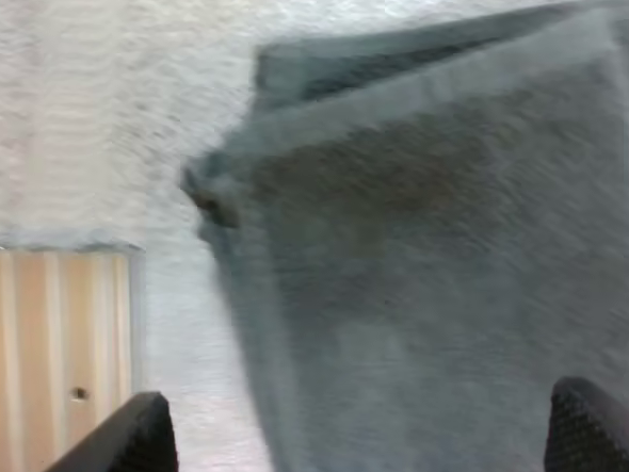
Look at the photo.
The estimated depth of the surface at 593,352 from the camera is 23.6 cm.
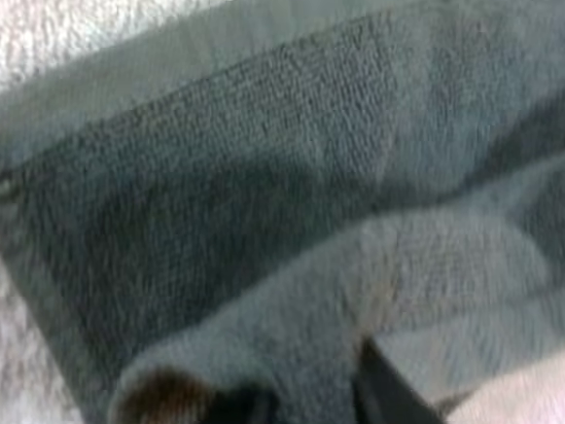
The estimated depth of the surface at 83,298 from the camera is 10.4 cm.
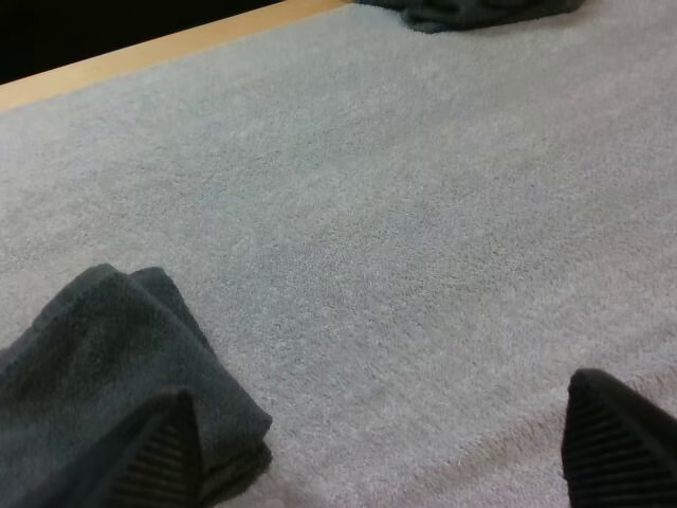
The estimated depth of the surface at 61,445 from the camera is 33.2 cm.
